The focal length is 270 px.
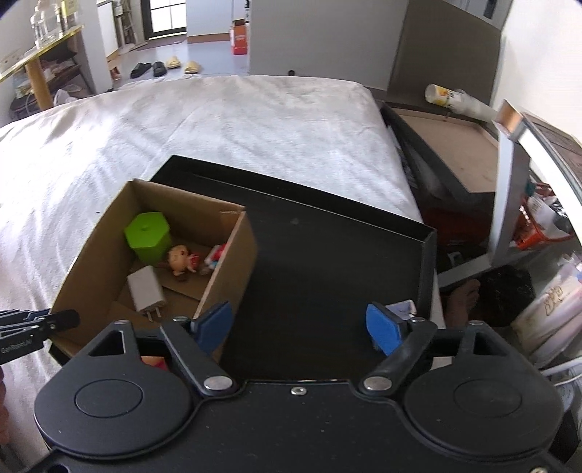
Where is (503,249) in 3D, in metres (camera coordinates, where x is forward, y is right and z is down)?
(0.439, 0.426, -0.003)

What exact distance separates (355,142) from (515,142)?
28.1cm

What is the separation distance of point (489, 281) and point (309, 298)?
493 mm

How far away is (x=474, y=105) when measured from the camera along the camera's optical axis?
1.809 ft

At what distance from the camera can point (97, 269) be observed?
22.7 cm

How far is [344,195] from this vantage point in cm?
38.0

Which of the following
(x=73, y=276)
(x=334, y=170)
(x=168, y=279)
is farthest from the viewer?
(x=334, y=170)

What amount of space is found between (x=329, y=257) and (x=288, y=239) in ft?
0.178

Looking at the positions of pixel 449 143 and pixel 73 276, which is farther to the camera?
pixel 449 143

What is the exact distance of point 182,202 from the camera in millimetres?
257

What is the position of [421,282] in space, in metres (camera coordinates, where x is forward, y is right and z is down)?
(0.312, 0.155, 0.041)

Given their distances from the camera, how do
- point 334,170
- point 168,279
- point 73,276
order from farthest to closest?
point 334,170 > point 168,279 > point 73,276

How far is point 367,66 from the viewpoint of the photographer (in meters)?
1.038

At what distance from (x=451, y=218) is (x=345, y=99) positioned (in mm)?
349

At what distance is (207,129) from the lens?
0.450 metres

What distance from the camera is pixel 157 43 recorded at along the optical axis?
6.446ft

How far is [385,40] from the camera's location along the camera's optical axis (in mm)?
916

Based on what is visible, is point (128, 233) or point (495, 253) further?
point (495, 253)

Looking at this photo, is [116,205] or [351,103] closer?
[116,205]

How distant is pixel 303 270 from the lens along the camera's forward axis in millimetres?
319

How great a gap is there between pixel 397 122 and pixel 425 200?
0.195 metres

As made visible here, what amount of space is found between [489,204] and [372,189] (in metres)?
0.246

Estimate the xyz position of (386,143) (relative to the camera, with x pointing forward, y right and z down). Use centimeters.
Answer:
(45.0, 16.4, -19.6)
